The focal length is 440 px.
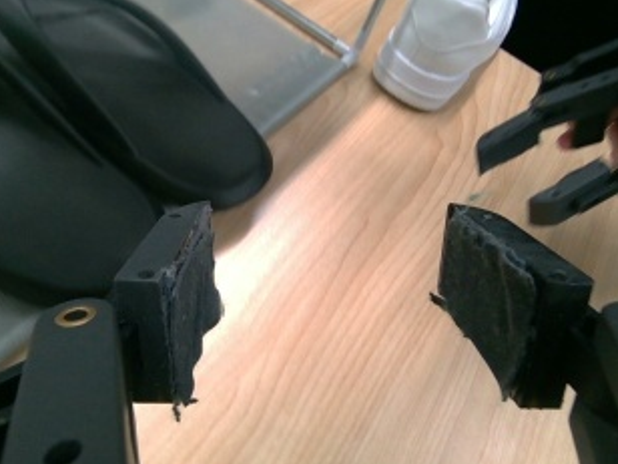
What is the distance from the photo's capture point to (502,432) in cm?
28.2

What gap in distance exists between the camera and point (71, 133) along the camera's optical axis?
0.823ft

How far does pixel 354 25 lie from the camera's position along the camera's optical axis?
0.46 m

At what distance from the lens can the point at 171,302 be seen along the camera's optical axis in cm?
7.5

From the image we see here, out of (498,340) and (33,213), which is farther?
(33,213)

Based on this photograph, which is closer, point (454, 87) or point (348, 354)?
point (348, 354)

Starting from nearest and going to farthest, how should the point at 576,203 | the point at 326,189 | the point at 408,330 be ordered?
the point at 576,203 → the point at 408,330 → the point at 326,189

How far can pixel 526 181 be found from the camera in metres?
0.41

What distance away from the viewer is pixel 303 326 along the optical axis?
279 millimetres

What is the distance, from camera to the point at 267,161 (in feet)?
0.96

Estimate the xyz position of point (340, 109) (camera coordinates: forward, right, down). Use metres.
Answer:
(0.391, 0.027, -0.110)

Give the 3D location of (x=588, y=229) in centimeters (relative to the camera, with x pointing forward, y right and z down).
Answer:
(40.4, 25.1, -0.2)

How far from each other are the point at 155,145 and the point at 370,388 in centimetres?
20.2

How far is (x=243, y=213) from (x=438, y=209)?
0.16 metres

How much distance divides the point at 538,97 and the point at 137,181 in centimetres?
24.1

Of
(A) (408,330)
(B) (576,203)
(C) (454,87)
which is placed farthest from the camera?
(C) (454,87)

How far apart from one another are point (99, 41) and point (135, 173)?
115 mm

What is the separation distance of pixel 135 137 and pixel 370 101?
225 millimetres

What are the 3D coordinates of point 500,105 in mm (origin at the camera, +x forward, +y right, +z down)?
(464, 199, -132)

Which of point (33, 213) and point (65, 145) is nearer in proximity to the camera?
point (33, 213)

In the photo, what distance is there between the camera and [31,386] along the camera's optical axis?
0.05m

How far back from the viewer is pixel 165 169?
263 mm

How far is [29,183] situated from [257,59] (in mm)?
228
